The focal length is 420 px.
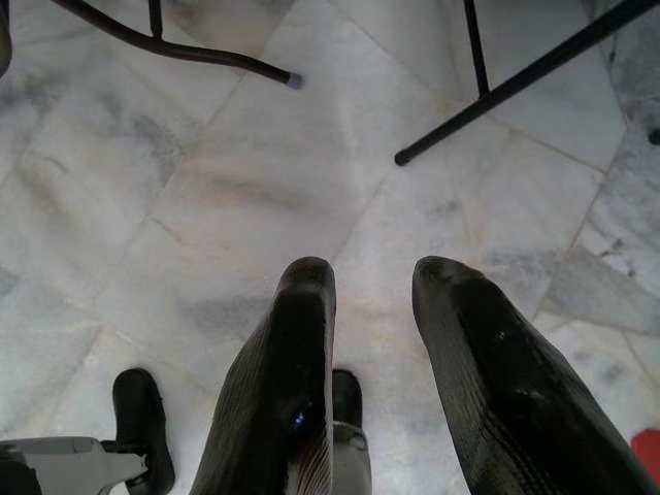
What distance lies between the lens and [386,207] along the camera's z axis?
0.681m

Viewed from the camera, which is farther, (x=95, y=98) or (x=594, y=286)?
(x=95, y=98)

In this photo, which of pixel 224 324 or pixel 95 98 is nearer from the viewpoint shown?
pixel 224 324

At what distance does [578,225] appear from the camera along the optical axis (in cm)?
66.7

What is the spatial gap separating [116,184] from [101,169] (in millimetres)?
40

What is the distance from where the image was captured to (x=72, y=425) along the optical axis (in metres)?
0.647

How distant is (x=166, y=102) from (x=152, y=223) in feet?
0.724

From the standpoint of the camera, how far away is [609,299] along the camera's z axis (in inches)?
25.57

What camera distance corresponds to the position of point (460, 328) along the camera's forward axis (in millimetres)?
69

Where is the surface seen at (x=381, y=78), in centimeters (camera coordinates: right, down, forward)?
(8.7, -28.8, 71.9)

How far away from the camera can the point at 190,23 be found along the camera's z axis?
77.3 centimetres

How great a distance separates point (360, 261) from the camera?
66.9 cm

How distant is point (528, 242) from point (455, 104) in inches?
10.19

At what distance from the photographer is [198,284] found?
26.59 inches

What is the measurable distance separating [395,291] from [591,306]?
0.306 m

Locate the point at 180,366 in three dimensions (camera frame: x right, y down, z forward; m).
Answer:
(-0.235, 0.190, 0.653)

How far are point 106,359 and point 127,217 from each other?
233 millimetres

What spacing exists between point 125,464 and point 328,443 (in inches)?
22.30

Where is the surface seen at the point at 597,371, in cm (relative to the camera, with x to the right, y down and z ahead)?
(40.7, 19.2, 63.4)

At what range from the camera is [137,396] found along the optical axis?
621 millimetres
